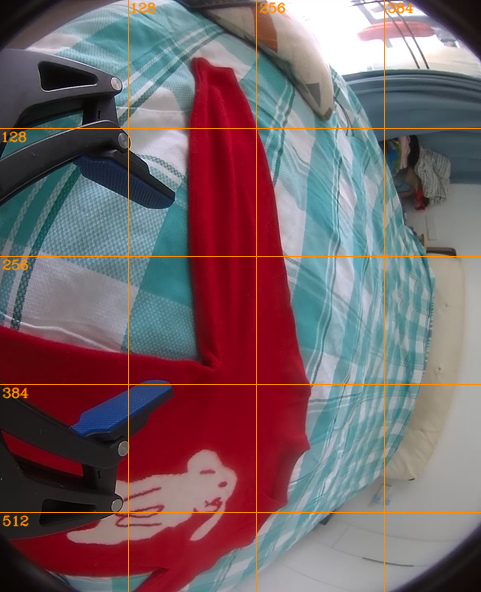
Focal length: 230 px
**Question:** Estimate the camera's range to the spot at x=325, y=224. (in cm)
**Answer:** 31.0 centimetres.

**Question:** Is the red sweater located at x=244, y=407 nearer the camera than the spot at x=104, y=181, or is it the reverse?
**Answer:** The spot at x=104, y=181.

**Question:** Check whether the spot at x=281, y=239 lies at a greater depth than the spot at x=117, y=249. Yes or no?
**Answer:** Yes.

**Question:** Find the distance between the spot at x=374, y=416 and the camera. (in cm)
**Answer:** 76.5 centimetres.

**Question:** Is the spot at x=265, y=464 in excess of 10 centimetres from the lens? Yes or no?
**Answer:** Yes.

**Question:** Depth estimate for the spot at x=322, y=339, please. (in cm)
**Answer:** 30.3 centimetres.

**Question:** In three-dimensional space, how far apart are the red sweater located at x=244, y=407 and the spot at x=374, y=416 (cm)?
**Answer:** 93.1 centimetres.

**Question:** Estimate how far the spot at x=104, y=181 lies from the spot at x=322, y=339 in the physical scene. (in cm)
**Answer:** 31.0 centimetres.

